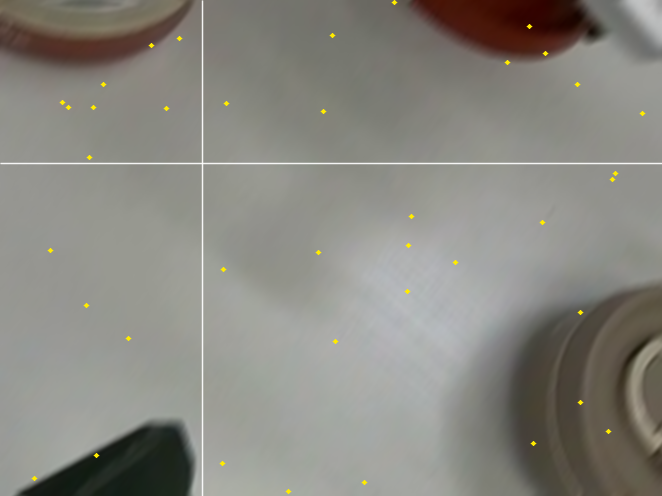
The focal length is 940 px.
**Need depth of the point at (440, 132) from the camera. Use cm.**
45.2

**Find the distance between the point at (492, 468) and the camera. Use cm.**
42.3

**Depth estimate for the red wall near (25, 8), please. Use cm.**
35.6

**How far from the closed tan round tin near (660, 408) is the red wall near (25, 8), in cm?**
29.4

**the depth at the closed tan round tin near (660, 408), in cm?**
38.6

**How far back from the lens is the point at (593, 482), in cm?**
37.4

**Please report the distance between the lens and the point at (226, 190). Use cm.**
41.3

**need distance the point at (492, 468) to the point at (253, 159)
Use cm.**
17.7

